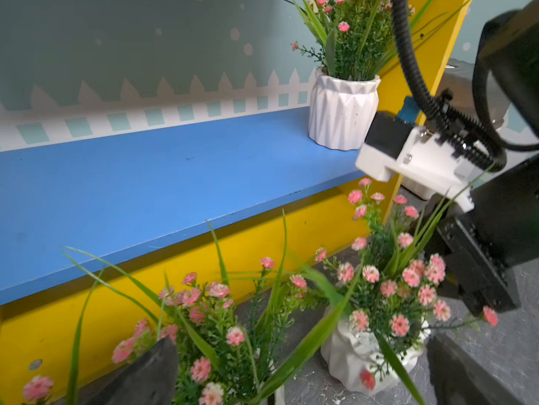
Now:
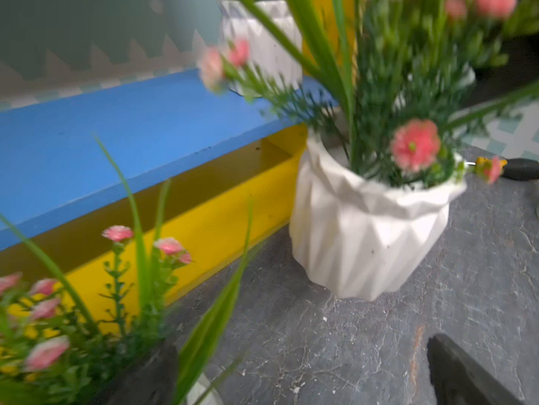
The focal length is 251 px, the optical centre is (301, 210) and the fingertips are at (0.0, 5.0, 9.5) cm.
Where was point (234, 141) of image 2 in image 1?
[318, 187]
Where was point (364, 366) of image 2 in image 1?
[396, 396]
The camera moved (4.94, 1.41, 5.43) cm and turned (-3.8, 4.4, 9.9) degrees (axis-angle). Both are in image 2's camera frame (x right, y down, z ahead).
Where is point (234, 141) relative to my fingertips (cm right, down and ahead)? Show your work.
Match in image 1: (318, 187)
Lens distortion: small
Corrected for the turn = (318, 187) rotated by (3.8, -4.4, -9.9) degrees = (293, 169)
Shift in x = 293 - 234 = 59 px
Pixels from centre = 293 - 301 = -8 px
Depth = (focal length * move right - pixels from centre * move ahead) / shift = (251 * 4.94 - (-8) * 5.43) / 59 = (1239.94 - (-43.44)) / 59 = 1283.38 / 59 = 21.8 cm
Right of the camera ~ -5.7 cm
Down from the camera ~ -5.6 cm
Offset = (right, down, depth) - fingertips = (-5.7, -5.6, 21.8) - (0.0, 5.0, 9.5) = (-5.7, -10.6, 12.3) cm
Would the fingertips close on that exact spot? no
